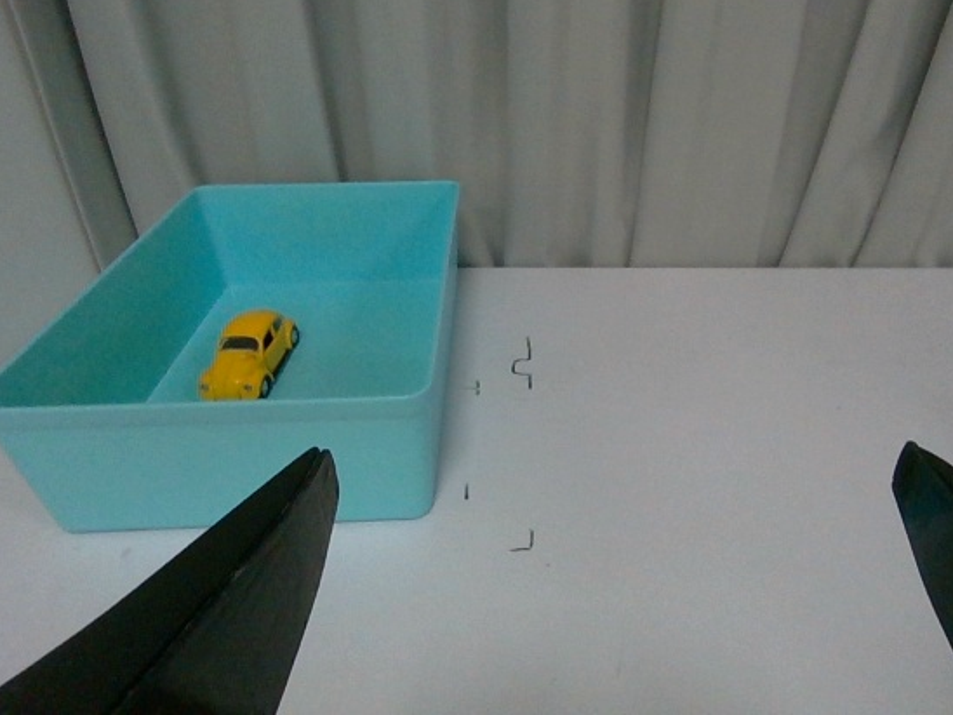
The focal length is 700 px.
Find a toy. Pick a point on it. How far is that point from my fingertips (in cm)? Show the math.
Where the fingertips would meet: at (602, 454), depth ≈ 10.2 cm
Toy: at (258, 340), depth ≈ 50.9 cm
Forward = object depth − fingertip depth = 50.9 − 10.2 = 40.7 cm
Right of the fingertips ≈ -21.7 cm
Down from the fingertips ≈ 0.2 cm
Total distance = √(forward² + right² + down²) = √(40.7² + (-21.7)² + 0.2²) = 46.1 cm
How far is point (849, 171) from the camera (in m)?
0.598
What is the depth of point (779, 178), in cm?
59.5
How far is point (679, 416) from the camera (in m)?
0.520
